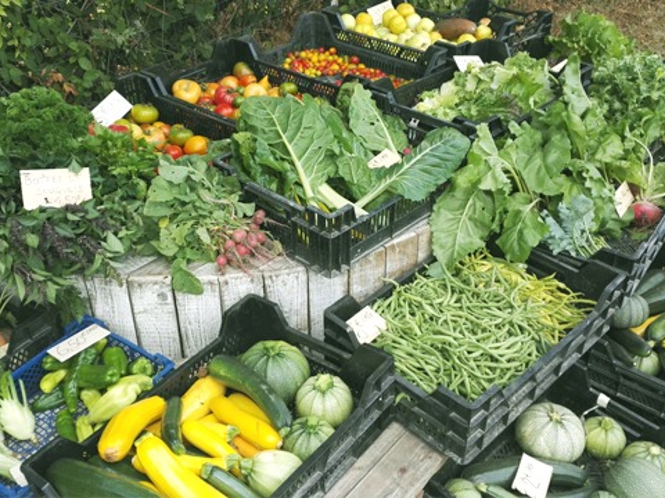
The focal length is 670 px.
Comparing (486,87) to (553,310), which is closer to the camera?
(553,310)

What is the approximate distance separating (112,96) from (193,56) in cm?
167

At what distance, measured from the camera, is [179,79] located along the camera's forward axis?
159 inches

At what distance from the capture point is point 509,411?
2.50 meters

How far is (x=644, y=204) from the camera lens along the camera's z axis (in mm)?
3326

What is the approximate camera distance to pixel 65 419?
2.45m

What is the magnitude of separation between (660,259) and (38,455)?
10.6 ft

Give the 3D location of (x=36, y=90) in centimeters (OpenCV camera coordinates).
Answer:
(-122, -65, 271)

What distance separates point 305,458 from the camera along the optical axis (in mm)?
2116

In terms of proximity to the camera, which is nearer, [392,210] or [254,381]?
[254,381]

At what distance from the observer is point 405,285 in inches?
115

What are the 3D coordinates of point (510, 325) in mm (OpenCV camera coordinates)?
(718, 310, 2694)

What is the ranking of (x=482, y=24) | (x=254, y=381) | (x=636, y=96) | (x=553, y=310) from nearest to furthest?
(x=254, y=381)
(x=553, y=310)
(x=636, y=96)
(x=482, y=24)

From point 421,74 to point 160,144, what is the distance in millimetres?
1904

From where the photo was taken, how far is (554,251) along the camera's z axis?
9.90 feet

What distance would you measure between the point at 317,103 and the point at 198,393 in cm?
160

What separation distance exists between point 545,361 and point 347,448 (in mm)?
851

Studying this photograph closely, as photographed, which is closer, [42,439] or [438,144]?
[42,439]

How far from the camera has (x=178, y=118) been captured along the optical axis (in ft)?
12.2

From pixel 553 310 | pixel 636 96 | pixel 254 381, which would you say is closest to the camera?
pixel 254 381

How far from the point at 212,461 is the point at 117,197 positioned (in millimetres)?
1183

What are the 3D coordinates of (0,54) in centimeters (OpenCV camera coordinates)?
(-188, -110, 373)

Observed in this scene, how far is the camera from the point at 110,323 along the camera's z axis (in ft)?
9.48
